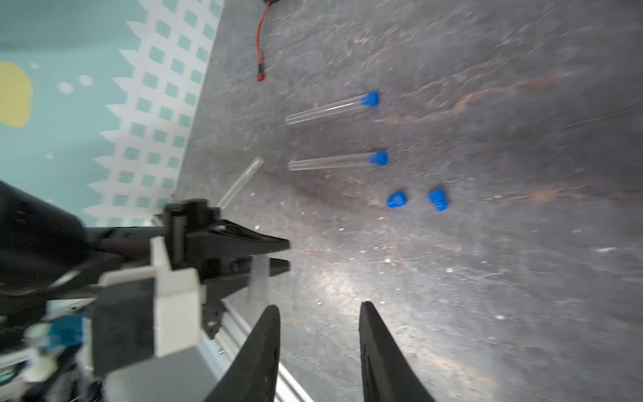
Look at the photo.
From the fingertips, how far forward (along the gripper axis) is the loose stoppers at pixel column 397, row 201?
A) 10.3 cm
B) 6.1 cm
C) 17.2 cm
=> C) 17.2 cm
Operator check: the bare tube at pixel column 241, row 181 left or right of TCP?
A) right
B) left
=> B) left
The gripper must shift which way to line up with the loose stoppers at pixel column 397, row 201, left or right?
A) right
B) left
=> A) right
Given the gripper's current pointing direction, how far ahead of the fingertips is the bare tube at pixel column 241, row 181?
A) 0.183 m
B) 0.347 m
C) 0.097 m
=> B) 0.347 m
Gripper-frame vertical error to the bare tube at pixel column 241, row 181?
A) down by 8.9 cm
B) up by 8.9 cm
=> A) down by 8.9 cm
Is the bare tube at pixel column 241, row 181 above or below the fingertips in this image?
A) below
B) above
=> B) above
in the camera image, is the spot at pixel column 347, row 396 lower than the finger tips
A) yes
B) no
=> A) yes
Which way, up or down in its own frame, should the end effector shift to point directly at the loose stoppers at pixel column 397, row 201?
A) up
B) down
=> B) down
